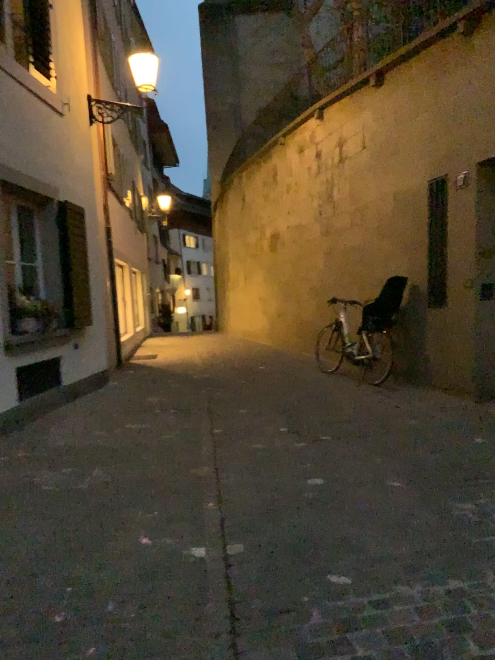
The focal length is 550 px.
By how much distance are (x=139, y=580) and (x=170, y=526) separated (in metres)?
0.57

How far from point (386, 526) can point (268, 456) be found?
4.86 feet

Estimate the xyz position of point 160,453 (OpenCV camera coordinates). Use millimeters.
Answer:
(-681, 1031, 4320)

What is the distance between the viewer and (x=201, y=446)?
14.9 feet

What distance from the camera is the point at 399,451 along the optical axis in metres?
4.11

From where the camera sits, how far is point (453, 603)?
219cm

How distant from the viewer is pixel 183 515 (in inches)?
126

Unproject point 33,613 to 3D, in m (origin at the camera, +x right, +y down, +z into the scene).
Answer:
(-0.86, 1.18, 2.23)

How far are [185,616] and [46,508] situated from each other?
1.45 m

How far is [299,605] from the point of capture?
2.26m

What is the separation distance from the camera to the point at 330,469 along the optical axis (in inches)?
151

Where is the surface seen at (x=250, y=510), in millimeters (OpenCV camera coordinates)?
(22, 1113, 3254)

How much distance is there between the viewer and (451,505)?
3.08 metres

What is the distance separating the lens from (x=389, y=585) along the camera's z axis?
2352 mm

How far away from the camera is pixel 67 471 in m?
3.89
